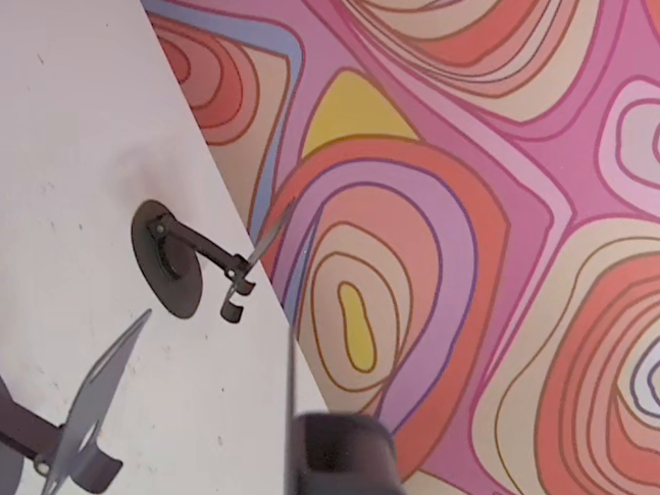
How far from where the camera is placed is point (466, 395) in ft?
2.36

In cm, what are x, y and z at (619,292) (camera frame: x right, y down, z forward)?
(26.8, 3.8, 66.6)

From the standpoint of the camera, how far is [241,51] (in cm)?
67.8

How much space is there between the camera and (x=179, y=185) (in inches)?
21.83

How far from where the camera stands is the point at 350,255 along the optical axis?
70.8 centimetres

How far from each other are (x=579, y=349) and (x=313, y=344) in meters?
0.26

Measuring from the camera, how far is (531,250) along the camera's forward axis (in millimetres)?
671

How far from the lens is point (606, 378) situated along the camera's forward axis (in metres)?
0.69

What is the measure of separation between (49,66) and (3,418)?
0.845 ft

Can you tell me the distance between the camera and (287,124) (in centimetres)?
68.7

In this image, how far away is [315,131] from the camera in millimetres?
683

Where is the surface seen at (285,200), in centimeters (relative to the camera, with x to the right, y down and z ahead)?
(-4.9, -4.6, 70.6)

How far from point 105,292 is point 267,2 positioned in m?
0.36

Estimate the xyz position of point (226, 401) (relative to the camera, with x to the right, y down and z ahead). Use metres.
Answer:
(-0.078, 0.106, 0.506)

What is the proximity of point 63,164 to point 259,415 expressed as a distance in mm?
242

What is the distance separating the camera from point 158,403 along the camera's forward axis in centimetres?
42.2

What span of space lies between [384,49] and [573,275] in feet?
0.88
